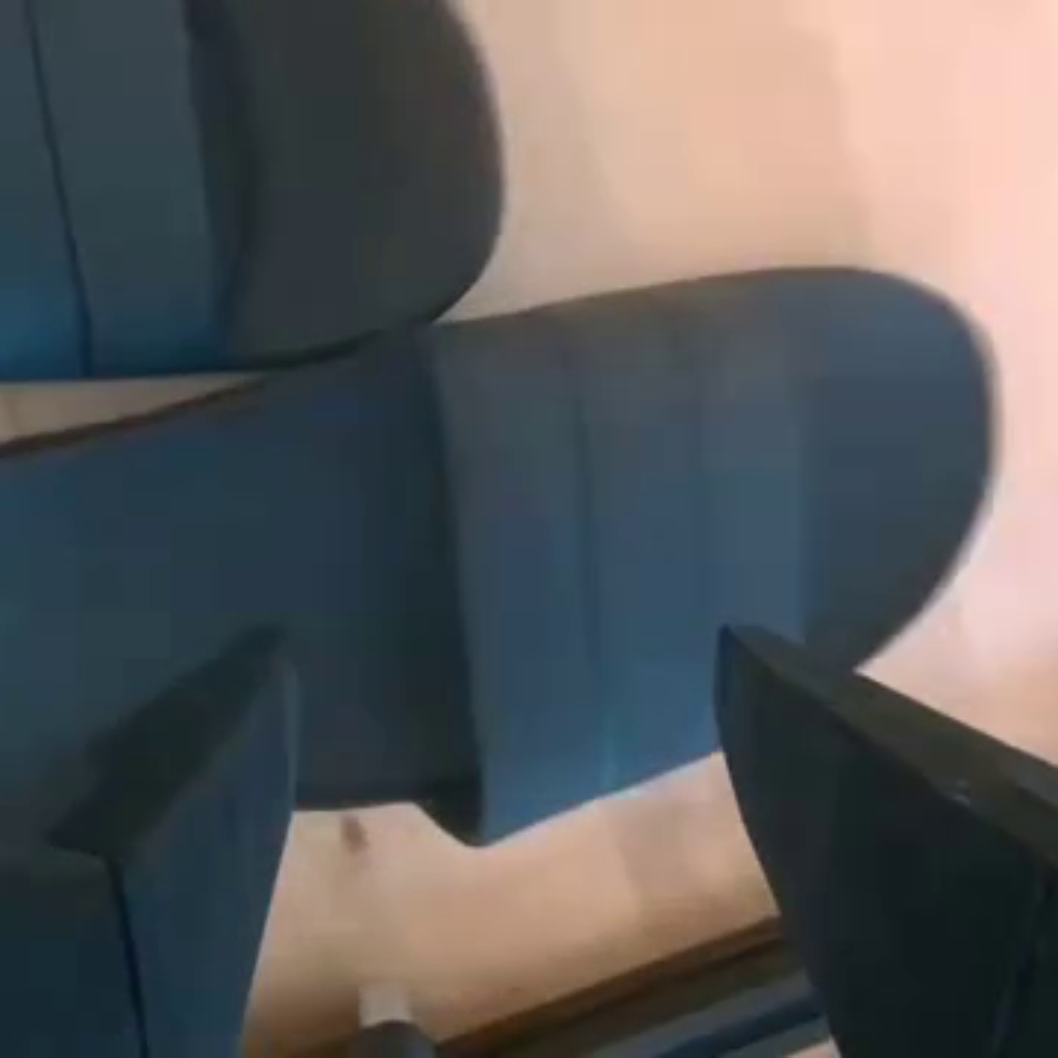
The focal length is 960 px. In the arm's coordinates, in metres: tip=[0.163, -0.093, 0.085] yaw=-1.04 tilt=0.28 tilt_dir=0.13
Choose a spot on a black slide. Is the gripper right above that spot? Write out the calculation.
Black slide: pixel (436, 559)
Going straight down, the gripper lands at: (421, 588)
Error right in the picture ≈ 0.003 m
Error up in the picture ≈ 0.005 m
Picture right, in the arm's axes = (cos(yaw), sin(yaw)) = (cos(-1.04), sin(-1.04)) = (0.506, -0.862)
Picture up, in the arm's axes = (-sin(yaw), cos(yaw)) = (0.862, 0.506)
Move = error right × picture right + error up × picture up = 0.003 × (0.506, -0.862) + 0.005 × (0.862, 0.506) = (0.006, 0.000) m
Target = tip + move = (0.163, -0.093) + (0.006, 0.000) = (0.169, -0.093) m
Length of the move = √(0.006² + 0.000²) = 0.006 m
Lined up (within 0.02 m)? 0.006 < 0.02, so yes
